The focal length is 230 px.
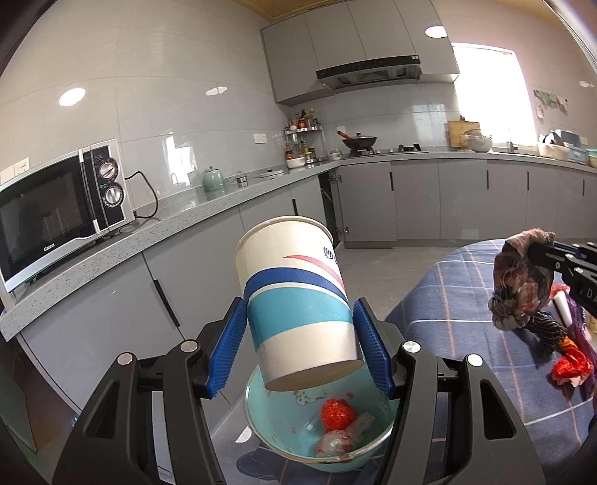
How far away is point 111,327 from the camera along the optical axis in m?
0.372

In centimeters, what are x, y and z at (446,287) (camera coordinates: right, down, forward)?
(26.5, 7.6, 35.1)

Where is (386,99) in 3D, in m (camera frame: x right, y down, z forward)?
(0.864, -1.450, 1.836)

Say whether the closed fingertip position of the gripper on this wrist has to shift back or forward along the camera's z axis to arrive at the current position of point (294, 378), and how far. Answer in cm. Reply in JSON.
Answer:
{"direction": "back", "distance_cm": 3.9}

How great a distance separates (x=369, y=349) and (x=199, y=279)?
63.7 centimetres

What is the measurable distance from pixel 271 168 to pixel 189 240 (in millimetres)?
1511

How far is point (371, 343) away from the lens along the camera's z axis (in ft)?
0.282

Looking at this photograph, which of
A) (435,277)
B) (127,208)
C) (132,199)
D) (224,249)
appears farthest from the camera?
(132,199)

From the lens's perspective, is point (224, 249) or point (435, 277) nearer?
point (435, 277)

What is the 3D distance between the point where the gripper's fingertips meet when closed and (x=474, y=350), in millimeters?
265

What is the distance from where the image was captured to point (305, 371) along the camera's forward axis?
0.086 meters

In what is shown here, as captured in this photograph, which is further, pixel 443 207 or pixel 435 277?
pixel 443 207

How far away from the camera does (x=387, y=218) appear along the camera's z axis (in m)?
1.794

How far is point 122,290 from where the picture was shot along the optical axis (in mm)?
411

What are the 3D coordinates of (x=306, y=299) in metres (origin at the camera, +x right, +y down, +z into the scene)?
(0.003, 0.025, 0.103)

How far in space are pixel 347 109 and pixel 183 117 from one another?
1.632 meters

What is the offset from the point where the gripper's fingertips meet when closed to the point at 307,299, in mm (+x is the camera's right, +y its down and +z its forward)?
(4, -10, -27)

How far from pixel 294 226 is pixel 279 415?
1.129 ft

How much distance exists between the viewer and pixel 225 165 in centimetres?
147.6

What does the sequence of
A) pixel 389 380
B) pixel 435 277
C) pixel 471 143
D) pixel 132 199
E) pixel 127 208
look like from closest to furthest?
pixel 389 380 → pixel 435 277 → pixel 127 208 → pixel 132 199 → pixel 471 143

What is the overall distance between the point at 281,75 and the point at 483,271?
233.0 centimetres

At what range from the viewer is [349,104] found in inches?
79.03

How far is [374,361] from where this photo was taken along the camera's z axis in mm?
79

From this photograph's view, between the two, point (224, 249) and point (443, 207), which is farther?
point (443, 207)

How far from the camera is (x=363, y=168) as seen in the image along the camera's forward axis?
67.22 inches

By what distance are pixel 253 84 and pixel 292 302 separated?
2175 mm

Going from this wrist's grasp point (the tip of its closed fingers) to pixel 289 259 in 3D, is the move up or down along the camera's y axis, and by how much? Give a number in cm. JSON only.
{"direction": "up", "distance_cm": 2.8}
